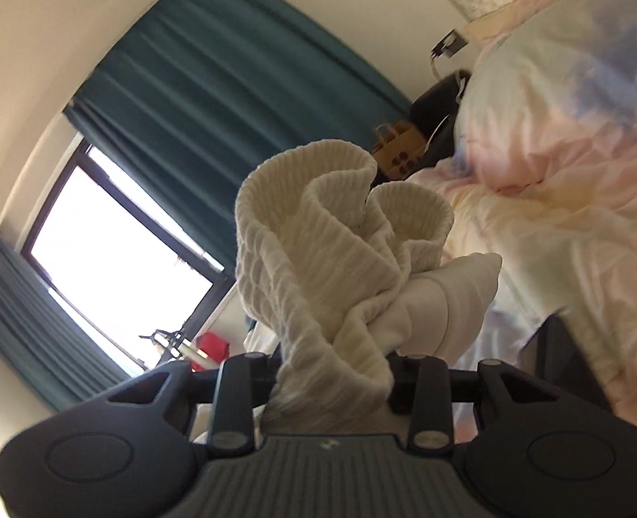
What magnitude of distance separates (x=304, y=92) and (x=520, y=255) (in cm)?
175.4

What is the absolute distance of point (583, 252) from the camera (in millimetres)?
318

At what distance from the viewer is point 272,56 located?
177.2cm

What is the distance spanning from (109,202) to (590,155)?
2.37 meters

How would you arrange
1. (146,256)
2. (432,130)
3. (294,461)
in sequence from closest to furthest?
1. (294,461)
2. (432,130)
3. (146,256)

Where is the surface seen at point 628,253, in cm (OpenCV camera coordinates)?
(34.1, -0.6, 26.8)

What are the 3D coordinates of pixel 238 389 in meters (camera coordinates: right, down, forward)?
(-0.020, 0.031, 0.079)

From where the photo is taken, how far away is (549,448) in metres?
0.05

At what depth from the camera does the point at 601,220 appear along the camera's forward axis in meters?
0.34

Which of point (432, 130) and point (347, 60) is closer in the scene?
point (432, 130)

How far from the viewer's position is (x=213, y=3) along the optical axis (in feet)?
5.45

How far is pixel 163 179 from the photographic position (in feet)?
5.69

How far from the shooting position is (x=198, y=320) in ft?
6.64

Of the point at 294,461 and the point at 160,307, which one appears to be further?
the point at 160,307

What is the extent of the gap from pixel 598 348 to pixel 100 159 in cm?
248.6

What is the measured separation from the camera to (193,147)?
176.4 cm

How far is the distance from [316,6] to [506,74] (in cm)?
160.3

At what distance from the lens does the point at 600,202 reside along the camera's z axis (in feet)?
1.19

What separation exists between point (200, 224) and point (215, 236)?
0.351 feet

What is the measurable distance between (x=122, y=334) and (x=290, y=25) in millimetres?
2241

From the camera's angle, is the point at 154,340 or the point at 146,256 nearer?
the point at 154,340

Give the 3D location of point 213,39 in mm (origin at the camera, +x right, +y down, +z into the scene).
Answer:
(-638, -1298, 1702)

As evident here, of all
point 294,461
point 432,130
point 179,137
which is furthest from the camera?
point 179,137
